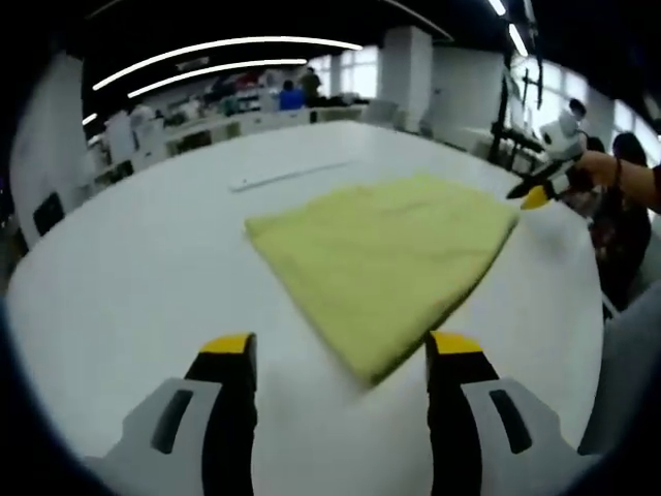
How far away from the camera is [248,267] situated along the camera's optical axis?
20.3 centimetres

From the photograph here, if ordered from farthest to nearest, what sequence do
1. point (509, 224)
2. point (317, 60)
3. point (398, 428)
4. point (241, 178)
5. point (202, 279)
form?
point (317, 60) > point (241, 178) > point (509, 224) > point (202, 279) > point (398, 428)

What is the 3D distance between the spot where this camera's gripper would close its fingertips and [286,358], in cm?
4.4

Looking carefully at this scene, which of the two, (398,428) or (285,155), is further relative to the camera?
(285,155)

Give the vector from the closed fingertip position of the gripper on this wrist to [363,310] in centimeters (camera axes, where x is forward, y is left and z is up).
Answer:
(4.1, -2.2, -0.2)

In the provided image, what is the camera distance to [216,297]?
171 millimetres

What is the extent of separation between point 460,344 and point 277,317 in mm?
129

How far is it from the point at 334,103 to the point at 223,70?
14.045 feet

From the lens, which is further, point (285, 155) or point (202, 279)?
point (285, 155)

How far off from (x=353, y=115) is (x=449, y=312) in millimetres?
3013

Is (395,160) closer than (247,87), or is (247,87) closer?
(395,160)

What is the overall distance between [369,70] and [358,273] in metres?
5.604

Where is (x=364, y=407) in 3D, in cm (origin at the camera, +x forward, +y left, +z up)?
(10.6, -1.6, -10.0)

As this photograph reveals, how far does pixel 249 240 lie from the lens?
23.7 centimetres

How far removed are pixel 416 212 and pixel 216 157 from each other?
589mm

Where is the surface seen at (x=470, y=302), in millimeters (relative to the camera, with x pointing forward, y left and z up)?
(168, -119, -53)

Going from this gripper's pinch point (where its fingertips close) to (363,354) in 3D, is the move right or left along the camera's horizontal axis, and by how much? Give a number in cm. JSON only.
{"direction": "right", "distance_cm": 1.9}

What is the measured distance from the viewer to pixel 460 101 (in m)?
3.198

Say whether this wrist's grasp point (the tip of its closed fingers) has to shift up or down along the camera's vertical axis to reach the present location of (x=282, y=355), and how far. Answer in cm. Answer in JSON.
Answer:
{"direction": "down", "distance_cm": 2.7}

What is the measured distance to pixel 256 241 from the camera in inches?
9.16

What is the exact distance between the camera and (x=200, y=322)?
0.148 metres

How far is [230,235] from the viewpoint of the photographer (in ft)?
0.803

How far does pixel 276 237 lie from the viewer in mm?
236

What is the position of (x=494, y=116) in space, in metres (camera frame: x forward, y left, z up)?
(2.849, -2.943, 2.397)

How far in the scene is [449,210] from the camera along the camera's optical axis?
11.62 inches

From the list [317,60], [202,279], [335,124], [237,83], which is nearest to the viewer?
[202,279]

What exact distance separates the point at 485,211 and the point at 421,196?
0.382ft
